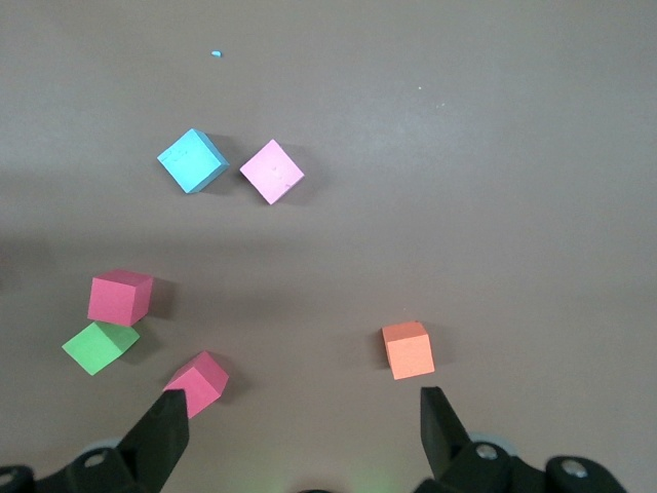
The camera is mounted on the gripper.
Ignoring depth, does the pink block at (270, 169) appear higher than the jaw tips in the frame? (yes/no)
Yes
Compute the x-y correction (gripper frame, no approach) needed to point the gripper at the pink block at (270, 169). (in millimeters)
Left: 65 millimeters; up: 120 millimeters
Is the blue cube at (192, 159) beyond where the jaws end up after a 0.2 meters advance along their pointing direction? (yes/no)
Yes
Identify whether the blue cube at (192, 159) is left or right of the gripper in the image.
Left
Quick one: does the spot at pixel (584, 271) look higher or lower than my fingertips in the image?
Higher
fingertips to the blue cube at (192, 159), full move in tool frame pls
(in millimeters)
Left: 165 millimeters; up: 133 millimeters; forward: 368 millimeters
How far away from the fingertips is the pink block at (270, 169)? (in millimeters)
397 millimeters
